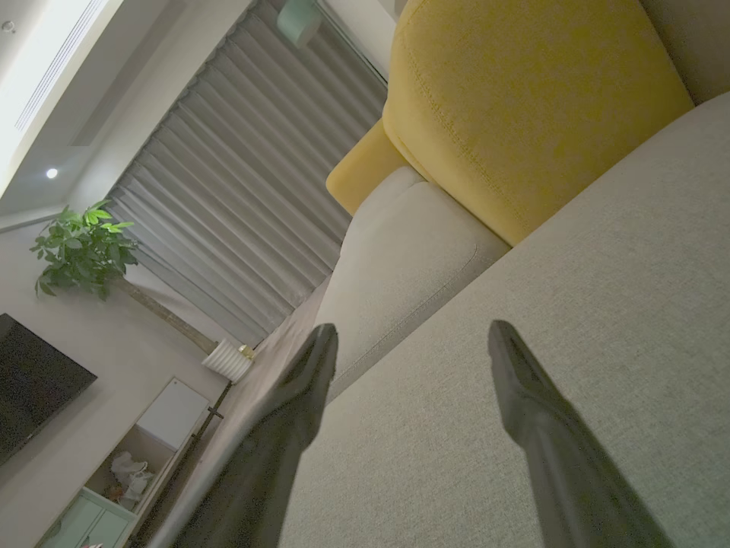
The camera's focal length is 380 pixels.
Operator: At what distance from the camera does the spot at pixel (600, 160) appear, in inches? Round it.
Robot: 20 in.
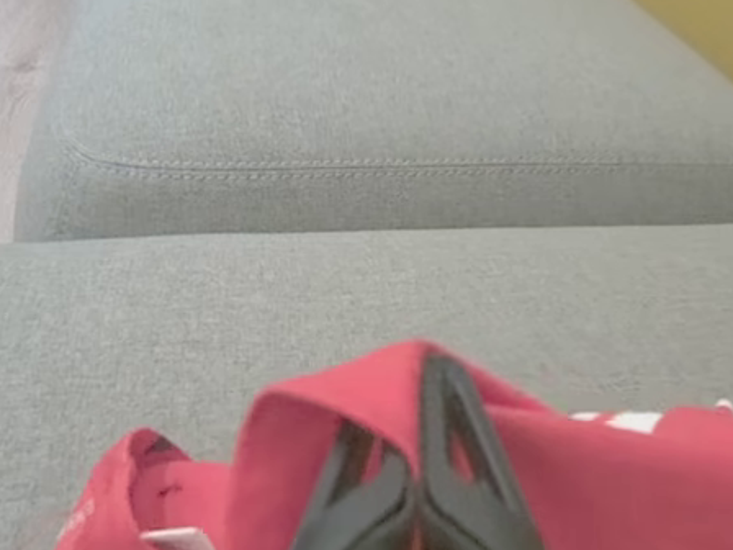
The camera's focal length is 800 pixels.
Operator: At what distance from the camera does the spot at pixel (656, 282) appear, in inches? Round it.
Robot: 13 in.
